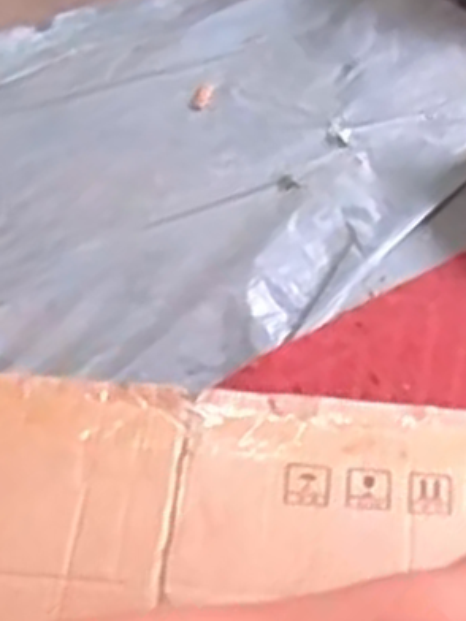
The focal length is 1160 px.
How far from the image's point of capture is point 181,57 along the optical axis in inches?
47.55

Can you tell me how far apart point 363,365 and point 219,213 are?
0.693ft

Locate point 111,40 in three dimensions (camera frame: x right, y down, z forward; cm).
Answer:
(-12.6, -28.3, 122.7)

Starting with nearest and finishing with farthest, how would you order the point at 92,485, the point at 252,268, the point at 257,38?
the point at 92,485, the point at 252,268, the point at 257,38

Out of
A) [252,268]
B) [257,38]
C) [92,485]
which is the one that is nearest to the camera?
[92,485]

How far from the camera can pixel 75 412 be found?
925 mm

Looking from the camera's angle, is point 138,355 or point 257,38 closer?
point 138,355

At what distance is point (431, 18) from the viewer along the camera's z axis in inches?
48.57

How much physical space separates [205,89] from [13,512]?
1.607 ft

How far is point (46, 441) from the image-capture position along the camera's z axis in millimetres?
912

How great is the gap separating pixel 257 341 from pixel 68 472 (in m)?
0.185

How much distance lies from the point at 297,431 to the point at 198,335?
4.93 inches

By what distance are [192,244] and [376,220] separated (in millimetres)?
168

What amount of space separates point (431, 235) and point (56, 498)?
0.406 metres

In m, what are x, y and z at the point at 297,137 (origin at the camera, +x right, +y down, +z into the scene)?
(0.062, -0.170, 1.131)

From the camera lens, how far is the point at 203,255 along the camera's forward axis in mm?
1036

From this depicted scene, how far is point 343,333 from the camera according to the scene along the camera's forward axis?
98.0 cm

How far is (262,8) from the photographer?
1.259 metres

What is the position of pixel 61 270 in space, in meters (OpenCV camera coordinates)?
(-0.149, -0.036, 1.040)

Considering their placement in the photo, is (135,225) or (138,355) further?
(135,225)

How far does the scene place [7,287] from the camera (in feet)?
3.370

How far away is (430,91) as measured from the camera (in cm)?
116.4
